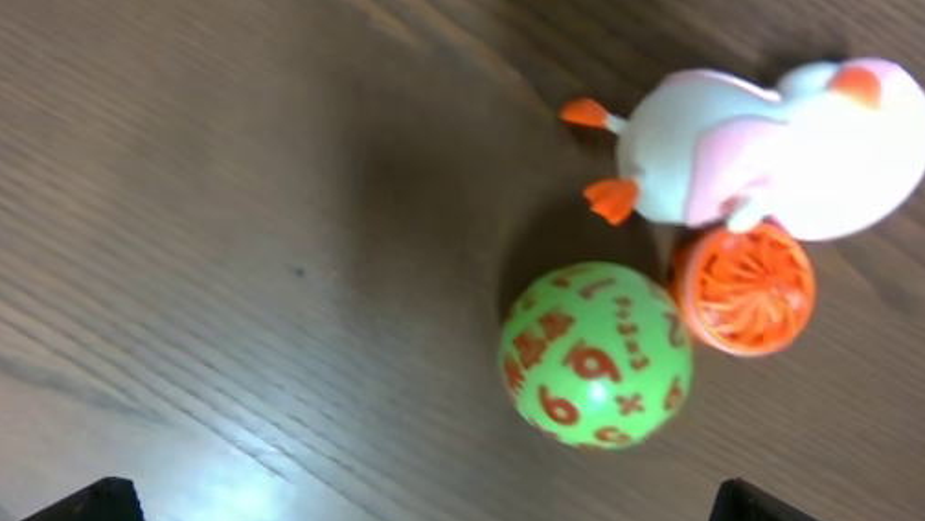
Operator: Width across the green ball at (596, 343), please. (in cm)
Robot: 6.0
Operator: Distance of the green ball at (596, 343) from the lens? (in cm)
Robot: 18.6
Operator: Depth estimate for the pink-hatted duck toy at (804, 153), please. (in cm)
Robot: 20.7
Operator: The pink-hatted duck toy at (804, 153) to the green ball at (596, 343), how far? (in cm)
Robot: 10.5
